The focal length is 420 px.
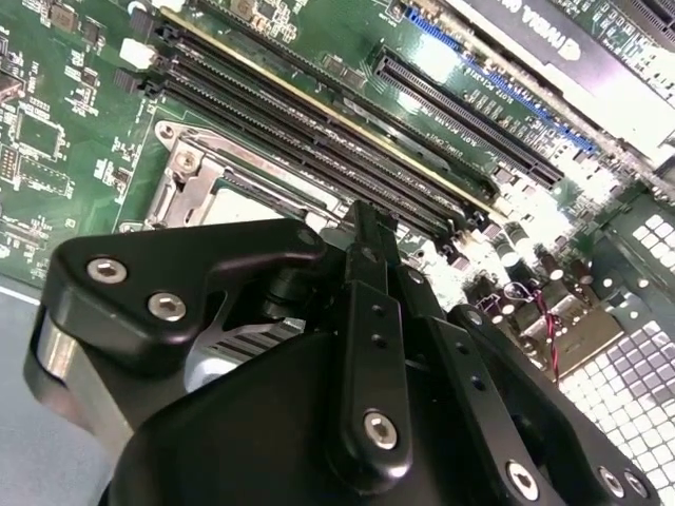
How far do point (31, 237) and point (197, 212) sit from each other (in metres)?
0.090

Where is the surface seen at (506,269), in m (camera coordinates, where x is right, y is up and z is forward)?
(0.085, -0.009, 0.208)

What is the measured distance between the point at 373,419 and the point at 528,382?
0.052 meters

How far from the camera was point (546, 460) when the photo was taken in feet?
0.281

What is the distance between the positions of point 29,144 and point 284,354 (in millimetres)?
165

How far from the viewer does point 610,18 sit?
144 millimetres

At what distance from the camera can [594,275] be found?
0.207 m

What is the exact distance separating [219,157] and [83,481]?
271 millimetres

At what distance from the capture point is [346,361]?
2.95 inches

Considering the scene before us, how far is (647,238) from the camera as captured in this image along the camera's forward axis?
17.3cm

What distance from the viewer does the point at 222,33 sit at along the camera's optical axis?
4.96 inches

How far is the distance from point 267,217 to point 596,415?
168 millimetres

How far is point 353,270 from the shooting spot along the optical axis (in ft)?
0.359

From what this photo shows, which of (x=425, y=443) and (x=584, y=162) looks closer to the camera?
(x=425, y=443)

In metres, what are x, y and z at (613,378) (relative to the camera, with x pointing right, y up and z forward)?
(0.121, -0.056, 0.180)

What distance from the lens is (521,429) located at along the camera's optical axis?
0.304 feet

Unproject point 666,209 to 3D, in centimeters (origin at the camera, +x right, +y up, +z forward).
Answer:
(13.7, 1.7, 17.1)

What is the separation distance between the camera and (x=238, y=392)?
0.220 ft

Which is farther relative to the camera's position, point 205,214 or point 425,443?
point 205,214

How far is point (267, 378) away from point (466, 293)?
16.7cm

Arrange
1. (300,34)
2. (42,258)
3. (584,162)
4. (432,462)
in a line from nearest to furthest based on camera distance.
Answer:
(432,462)
(300,34)
(584,162)
(42,258)

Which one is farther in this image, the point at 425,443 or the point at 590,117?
the point at 590,117

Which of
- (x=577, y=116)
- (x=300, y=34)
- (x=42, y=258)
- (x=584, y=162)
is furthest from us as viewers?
(x=42, y=258)
